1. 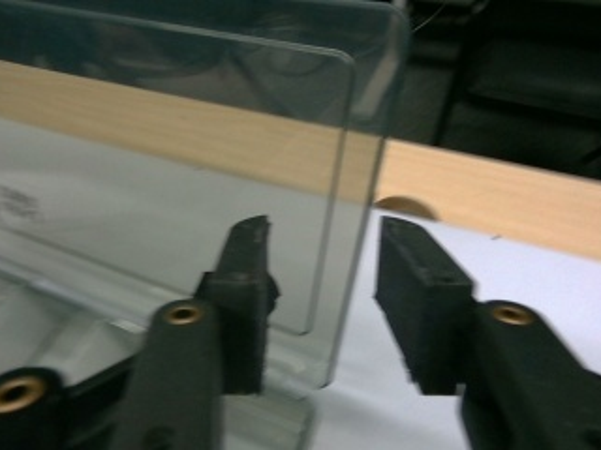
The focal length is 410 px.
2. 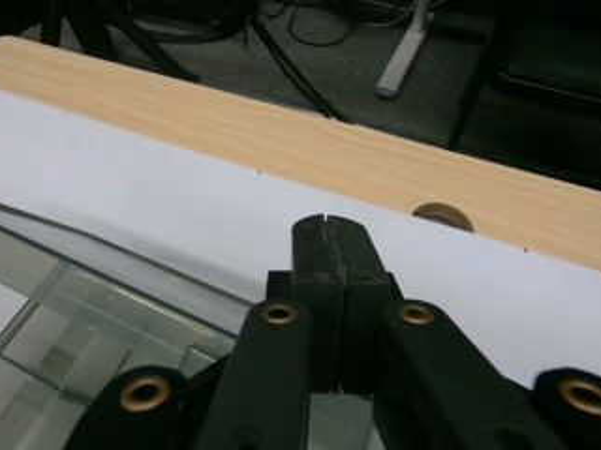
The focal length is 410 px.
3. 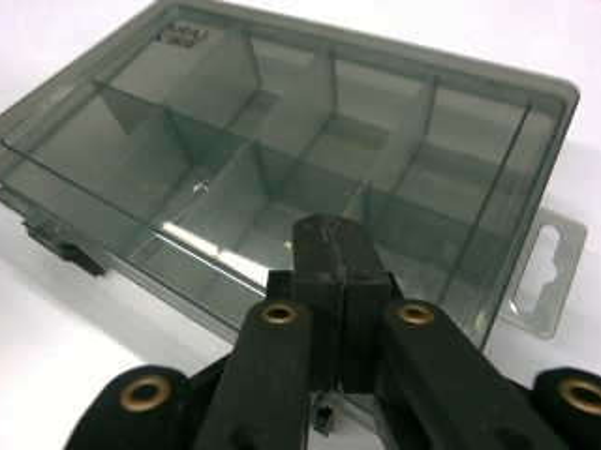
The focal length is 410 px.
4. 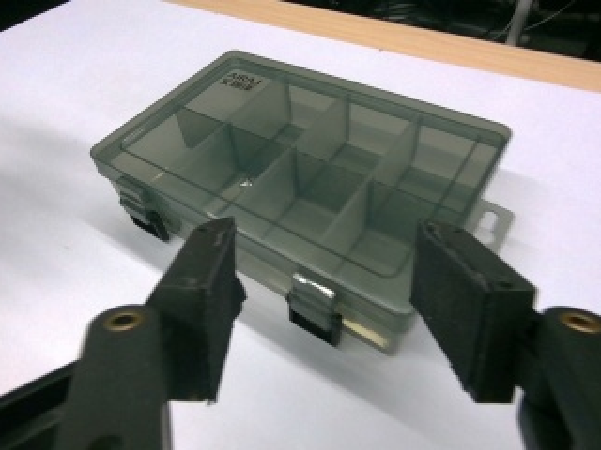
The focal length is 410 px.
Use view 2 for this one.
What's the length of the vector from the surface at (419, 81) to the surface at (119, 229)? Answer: Approx. 132.7 cm.
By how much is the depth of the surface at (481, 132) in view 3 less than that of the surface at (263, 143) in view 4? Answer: 6.1 cm.
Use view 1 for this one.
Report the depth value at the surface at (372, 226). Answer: Approx. 25.5 cm.
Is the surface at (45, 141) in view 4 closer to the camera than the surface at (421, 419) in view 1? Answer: No.
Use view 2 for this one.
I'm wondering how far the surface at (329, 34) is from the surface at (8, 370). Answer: Approx. 158.3 cm.
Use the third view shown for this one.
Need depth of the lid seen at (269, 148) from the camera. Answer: Approx. 15.5 cm.
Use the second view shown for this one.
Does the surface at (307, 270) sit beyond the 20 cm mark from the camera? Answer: No.
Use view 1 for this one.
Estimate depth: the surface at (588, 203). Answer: Approx. 29.7 cm.
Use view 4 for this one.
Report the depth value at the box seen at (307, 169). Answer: Approx. 23.3 cm.
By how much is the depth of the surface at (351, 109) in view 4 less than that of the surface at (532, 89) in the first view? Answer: 48.8 cm.
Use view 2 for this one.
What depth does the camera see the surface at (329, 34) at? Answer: Approx. 155.4 cm.
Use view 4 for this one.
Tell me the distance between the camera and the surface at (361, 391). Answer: Approx. 18.2 cm.
